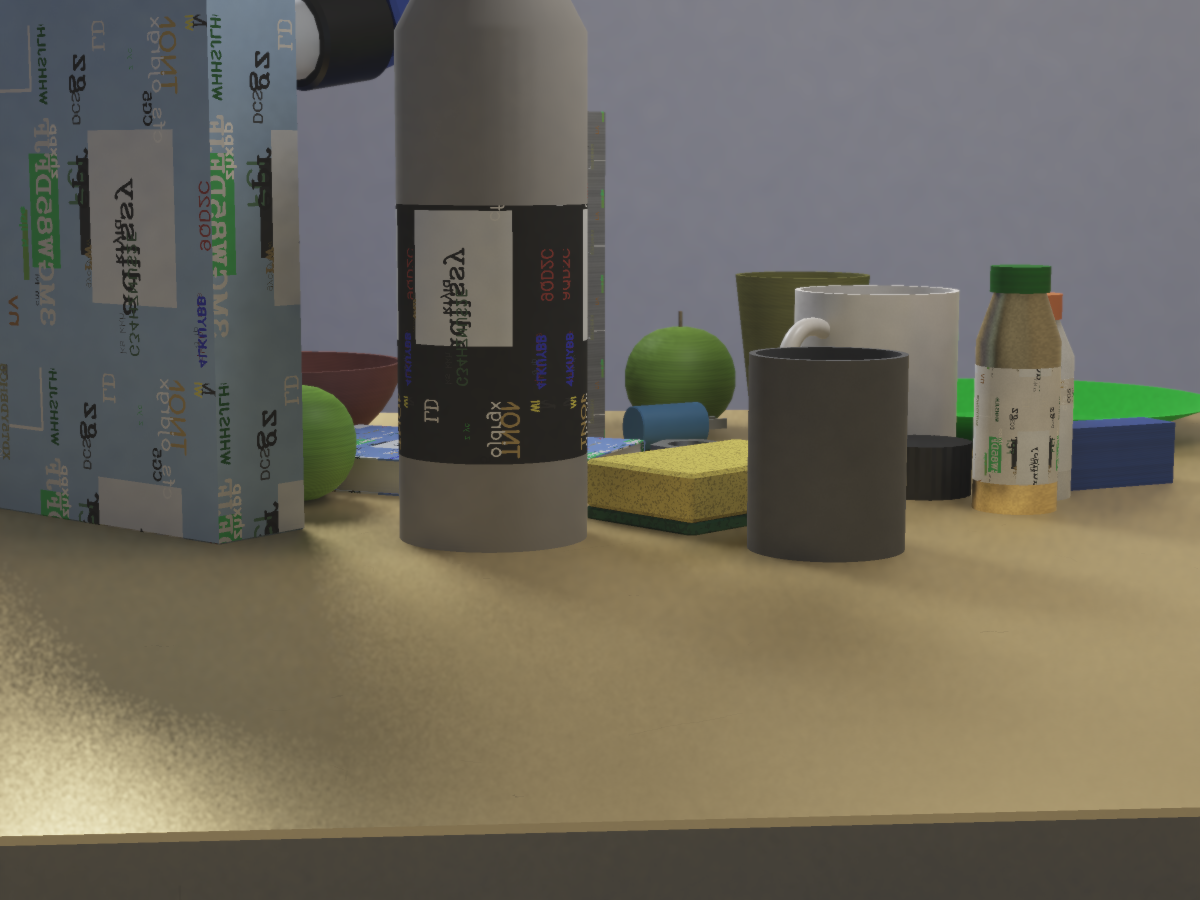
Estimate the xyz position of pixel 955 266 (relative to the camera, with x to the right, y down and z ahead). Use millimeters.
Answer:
(613, -316, 3619)

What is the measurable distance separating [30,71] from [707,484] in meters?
0.38

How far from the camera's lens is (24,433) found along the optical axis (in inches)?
40.98

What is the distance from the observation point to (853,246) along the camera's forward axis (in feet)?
12.06

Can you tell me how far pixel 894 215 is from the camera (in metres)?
3.65

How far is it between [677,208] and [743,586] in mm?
2954

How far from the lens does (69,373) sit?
1014mm

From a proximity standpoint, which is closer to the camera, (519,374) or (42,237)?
(519,374)

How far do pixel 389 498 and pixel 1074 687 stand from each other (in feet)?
1.57

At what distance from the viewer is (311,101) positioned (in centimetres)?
400.8

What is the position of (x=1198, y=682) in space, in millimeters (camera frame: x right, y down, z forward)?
(202, 78, 708)

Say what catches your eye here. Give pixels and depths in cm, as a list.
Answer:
- block [1122, 453]: 113.4 cm
- sponge [672, 488]: 99.0 cm

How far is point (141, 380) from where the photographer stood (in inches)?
38.65

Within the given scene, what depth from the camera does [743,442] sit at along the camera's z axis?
1.09 m

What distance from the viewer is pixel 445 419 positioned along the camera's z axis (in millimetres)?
939

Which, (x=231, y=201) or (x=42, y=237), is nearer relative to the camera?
(x=231, y=201)

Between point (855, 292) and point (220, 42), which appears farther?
point (855, 292)

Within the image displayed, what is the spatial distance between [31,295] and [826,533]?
1.337ft
